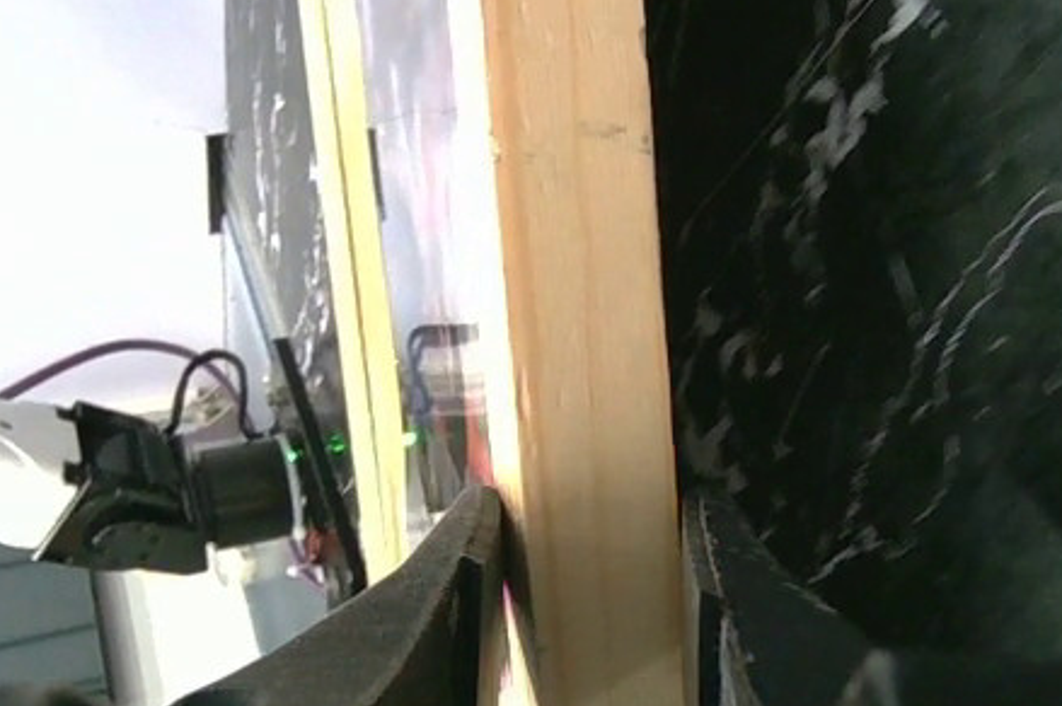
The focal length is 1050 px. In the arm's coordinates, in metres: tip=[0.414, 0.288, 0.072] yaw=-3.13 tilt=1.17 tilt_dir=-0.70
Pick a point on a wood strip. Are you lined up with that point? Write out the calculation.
Wood strip: pixel (579, 404)
Spot straight below the gripper: (899, 443)
Offset right in the picture: about 0.014 m (as if seen from straight overhead; perspective puts the point's pixel left of the landing spot)
Offset up in the picture: about 0.019 m
Picture right, in the arm's axes = (cos(yaw), sin(yaw)) = (cos(-3.13), sin(-3.13)) = (-1.000, -0.012)
Picture up, in the arm's axes = (-sin(yaw), cos(yaw)) = (0.012, -1.000)
Move = offset right * picture right + offset up * picture up = 0.014 * (-1.000, -0.012) + 0.019 * (0.012, -1.000) = (-0.014, -0.019) m
Goal = tip + move = (0.414, 0.288) + (-0.014, -0.019) = (0.400, 0.269) m
Distance to move = sqrt((-0.014)^2 + (-0.019)^2) = 0.024 m
Lined up (within 0.02 m)? 0.024 >= 0.02, so no
